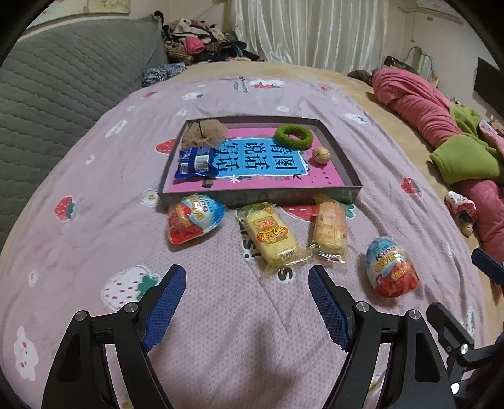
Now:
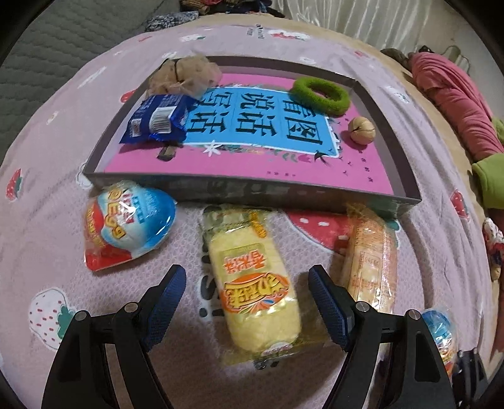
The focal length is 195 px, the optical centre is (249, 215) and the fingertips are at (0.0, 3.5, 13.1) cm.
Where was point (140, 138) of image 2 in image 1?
[188, 174]
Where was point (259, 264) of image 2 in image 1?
[272, 223]
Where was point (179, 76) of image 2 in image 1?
[202, 134]
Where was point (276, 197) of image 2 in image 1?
[274, 199]
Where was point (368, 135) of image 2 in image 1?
[325, 157]
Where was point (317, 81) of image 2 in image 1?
[291, 127]
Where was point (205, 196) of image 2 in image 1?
[236, 203]
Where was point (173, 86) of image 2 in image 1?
[200, 141]
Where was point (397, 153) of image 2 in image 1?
[346, 165]
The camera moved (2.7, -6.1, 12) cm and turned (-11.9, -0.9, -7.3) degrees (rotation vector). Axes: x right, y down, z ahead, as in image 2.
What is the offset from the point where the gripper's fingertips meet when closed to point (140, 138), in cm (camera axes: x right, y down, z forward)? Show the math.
In image 1: (188, 174)
Lens distortion: too large to triangulate
Depth ≈ 15.8 cm
Right of the camera ≈ -10.7 cm
Down from the camera ≈ -7.6 cm
From the fingertips = (right, down, depth) − fingertips = (-10.7, -7.6, 15.8) − (0.0, 3.5, 13.1) = (-10.7, -11.1, 2.7) cm
Is that point where the fingertips would close? no
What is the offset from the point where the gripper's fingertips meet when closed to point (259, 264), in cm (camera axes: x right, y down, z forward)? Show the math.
In image 1: (272, 223)
Lens distortion: small
Without the rotation = (272, 223) rotated by (11.9, 0.9, 7.3) degrees = (277, 185)
Shift in y = 185 − 264 = -79 px
Pixels from centre = 185 − 215 = -30 px
Depth = (focal length × move down − pixels from centre × move ahead) / shift = (195 × (-6.1) − (-30) × 12) / (-79) = (-1189.5 − (-360)) / (-79) = -829.5 / (-79) = 10.5 cm
Right of the camera = (x − centre x) × depth / focal length = (259 − 249) × 10.5 / 195 = 0.5 cm
Down from the camera = (y − centre y) × depth / focal length = (264 − 215) × 10.5 / 195 = 2.6 cm
From the fingertips = (right, down, depth) − fingertips = (0.5, 2.6, 10.5) − (0.0, 3.5, 13.1) = (0.5, -0.9, -2.6) cm
Is that point where the fingertips would close? maybe
